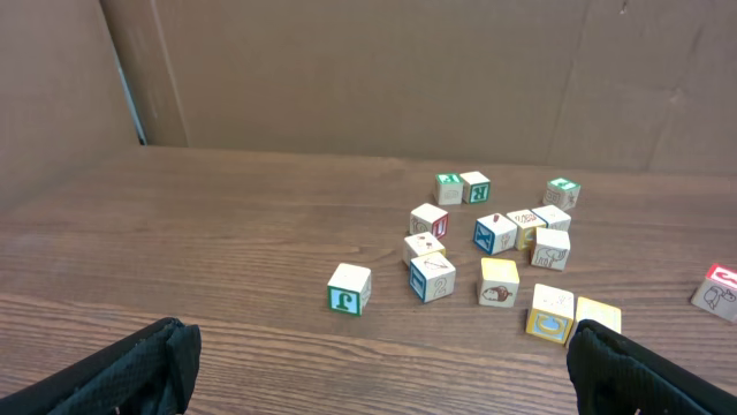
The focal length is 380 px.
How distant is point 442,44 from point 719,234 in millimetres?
413

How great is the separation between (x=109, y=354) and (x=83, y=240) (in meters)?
0.453

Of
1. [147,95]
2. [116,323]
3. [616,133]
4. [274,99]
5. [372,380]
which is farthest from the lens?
[147,95]

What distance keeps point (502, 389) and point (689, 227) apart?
0.345 m

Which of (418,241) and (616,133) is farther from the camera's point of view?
(616,133)

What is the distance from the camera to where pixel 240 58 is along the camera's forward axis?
621 millimetres

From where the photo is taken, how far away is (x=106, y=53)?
649 millimetres

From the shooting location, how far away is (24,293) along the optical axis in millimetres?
353

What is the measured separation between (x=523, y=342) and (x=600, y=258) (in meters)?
0.159

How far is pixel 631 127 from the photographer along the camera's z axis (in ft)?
1.786

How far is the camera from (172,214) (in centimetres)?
47.6

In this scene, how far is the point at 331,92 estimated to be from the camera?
2.022 ft

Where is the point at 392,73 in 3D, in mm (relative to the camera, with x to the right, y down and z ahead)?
(34, -209, 577)

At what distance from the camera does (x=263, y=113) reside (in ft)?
2.179

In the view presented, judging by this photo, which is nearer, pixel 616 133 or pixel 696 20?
pixel 696 20

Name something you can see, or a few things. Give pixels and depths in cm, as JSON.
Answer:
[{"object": "brown cardboard wall", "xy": [369, 68], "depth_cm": 58.2}, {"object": "green-lettered cube", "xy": [349, 287], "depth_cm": 31.1}]

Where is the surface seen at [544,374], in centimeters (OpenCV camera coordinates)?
(12.8, 12.2, 27.3)

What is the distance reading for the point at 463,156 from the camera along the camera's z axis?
24.37 inches
